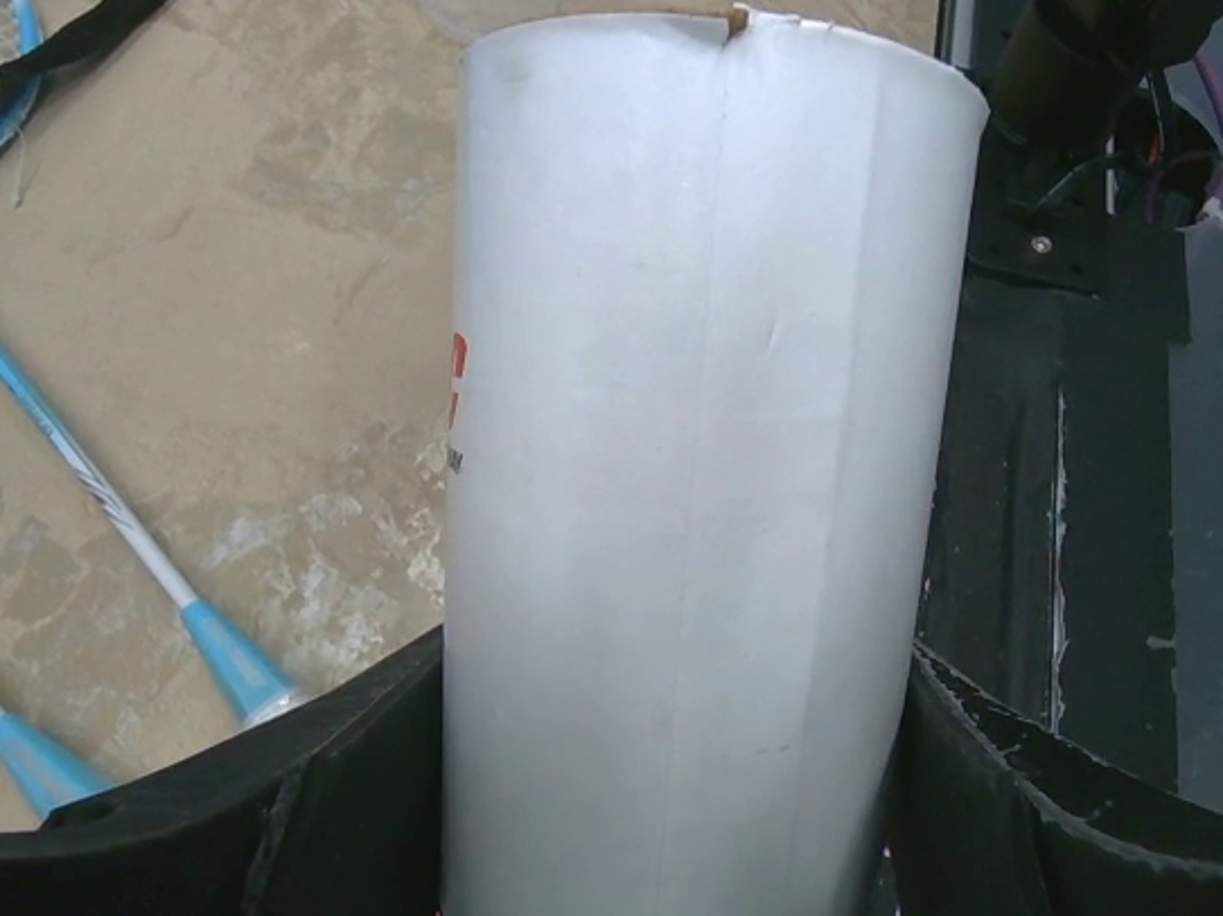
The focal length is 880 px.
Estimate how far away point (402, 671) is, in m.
0.116
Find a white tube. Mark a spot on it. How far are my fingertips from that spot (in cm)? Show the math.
Where the fingertips would meet: at (674, 649), depth ~ 14.8 cm
White tube: at (711, 224), depth ~ 8.2 cm
Ahead = object depth - fingertip depth = 8.2 - 14.8 = -6.6 cm
Right of the fingertips ~ 0.7 cm
Down from the fingertips ~ -5.0 cm
Distance = sqrt(ahead**2 + right**2 + down**2) = sqrt((-6.6)**2 + 0.7**2 + (-5.0)**2) = 8.3 cm
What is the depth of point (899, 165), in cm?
8.7
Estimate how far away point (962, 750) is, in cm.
9.4
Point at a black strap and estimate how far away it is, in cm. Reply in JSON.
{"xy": [134, 1], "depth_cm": 39.3}
